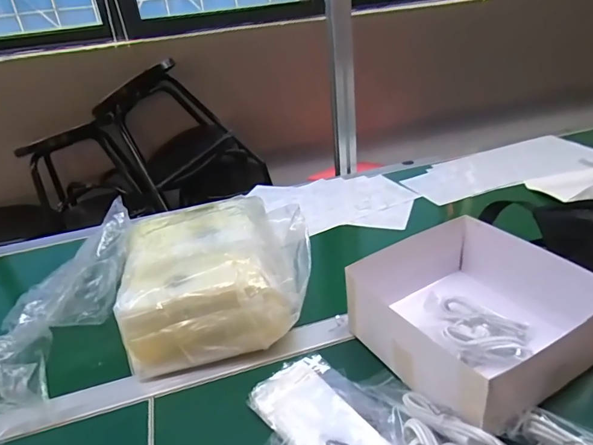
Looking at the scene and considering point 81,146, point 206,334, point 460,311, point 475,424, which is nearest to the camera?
point 475,424

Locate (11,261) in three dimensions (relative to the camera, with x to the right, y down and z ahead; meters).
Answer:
(-1.286, 0.175, 1.971)

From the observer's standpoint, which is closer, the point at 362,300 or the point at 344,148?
the point at 362,300

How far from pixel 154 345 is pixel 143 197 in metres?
1.009

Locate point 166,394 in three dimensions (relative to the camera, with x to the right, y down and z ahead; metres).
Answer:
(-0.146, 0.192, 0.489)

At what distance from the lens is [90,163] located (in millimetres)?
1744

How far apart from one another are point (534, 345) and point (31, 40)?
1900mm

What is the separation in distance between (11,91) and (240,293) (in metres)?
2.179

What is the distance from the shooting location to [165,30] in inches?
64.23

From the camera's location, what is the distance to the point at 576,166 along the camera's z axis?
918mm

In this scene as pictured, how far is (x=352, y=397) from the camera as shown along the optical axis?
1.485ft

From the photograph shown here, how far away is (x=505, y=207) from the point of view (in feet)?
2.113

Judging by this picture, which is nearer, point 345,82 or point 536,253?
point 536,253

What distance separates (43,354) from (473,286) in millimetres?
561

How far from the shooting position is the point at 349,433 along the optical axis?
412 mm

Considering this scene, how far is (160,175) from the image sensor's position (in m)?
1.623

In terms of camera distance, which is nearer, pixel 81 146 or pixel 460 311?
pixel 460 311

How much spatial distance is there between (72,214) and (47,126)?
0.894 metres

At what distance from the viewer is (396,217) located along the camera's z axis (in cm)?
78.6

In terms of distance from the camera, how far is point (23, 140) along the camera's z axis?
218.3 cm

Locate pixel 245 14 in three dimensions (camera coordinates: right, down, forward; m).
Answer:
(-0.204, -0.835, 1.746)

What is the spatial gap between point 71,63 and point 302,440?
231.1 cm

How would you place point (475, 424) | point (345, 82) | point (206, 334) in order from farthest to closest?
point (345, 82) → point (206, 334) → point (475, 424)
